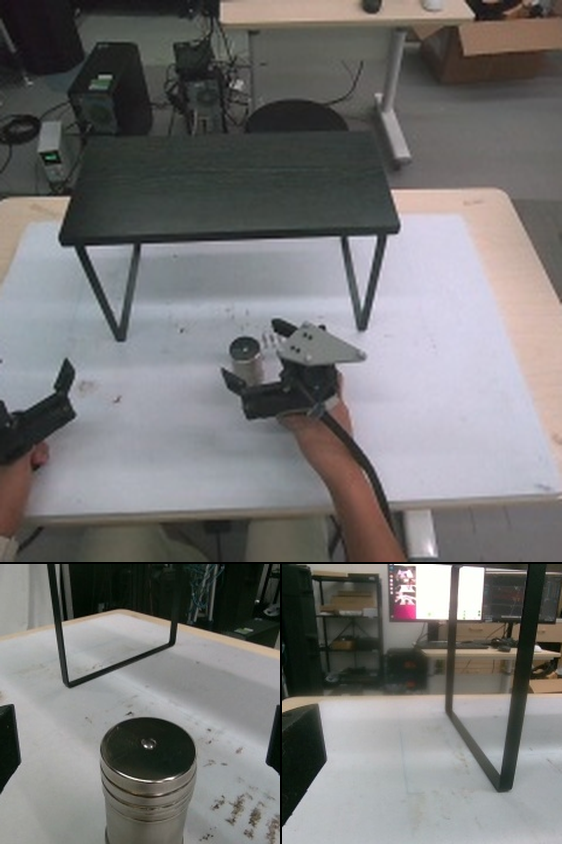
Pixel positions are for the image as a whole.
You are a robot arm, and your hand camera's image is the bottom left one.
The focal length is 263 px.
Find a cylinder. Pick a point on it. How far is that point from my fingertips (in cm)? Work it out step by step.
Where the fingertips would meet: at (138, 713), depth ≈ 11.2 cm
Cylinder: at (147, 784), depth ≈ 9.3 cm
Ahead = object depth - fingertip depth = 9.3 - 11.2 = -1.9 cm
Right of the fingertips ≈ 0.2 cm
Down from the fingertips ≈ 2.4 cm
Total distance = √(ahead² + right² + down²) = √((-1.9)² + 0.2² + 2.4²) = 3.1 cm
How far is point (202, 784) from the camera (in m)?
0.19
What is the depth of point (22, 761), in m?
0.21
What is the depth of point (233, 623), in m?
2.20
